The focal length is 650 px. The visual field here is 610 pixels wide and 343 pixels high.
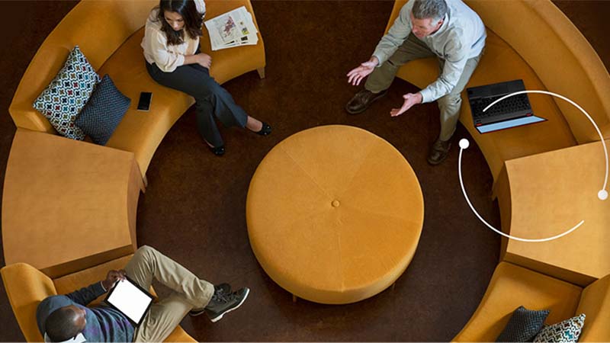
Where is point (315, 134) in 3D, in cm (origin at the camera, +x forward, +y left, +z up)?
(453, -7, 26)

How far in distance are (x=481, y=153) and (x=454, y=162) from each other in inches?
8.7

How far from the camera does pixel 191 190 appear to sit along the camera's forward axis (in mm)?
4953

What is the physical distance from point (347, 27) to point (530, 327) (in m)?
2.98

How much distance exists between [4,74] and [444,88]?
3616 mm

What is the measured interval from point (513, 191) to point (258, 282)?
1.86 meters

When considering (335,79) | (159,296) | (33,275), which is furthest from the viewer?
(335,79)

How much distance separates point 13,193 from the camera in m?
4.20

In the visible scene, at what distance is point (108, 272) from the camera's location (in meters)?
4.04

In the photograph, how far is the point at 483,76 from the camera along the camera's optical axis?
15.5 feet

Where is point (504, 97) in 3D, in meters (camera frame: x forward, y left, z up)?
(4.30, -1.32, 0.49)

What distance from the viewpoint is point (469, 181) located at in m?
4.93

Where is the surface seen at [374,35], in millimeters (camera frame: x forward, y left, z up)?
(5527, -588, 1161)

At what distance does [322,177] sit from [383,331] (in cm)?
114

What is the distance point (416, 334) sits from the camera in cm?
444

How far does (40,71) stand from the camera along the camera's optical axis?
4344 millimetres

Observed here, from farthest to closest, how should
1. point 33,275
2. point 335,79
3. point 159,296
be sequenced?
1. point 335,79
2. point 159,296
3. point 33,275

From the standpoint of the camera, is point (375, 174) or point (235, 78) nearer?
point (375, 174)

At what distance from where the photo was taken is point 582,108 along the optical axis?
4.27 metres

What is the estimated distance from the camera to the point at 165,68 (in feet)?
14.8

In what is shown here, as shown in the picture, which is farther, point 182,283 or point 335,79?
point 335,79

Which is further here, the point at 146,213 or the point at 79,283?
the point at 146,213

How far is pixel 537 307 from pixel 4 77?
4.49 meters
